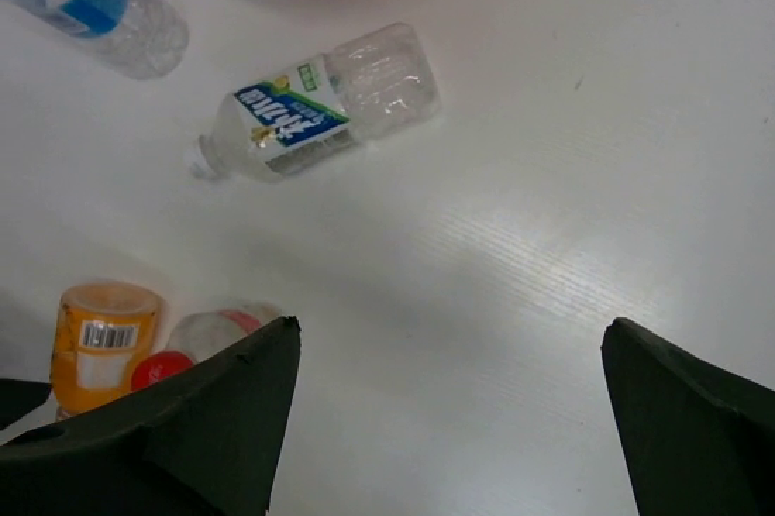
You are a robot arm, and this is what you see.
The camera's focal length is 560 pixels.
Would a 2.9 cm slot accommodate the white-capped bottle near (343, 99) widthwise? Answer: No
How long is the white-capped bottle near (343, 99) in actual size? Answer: About 19.3 cm
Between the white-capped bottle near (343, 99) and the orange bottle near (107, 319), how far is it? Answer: About 23.2 cm
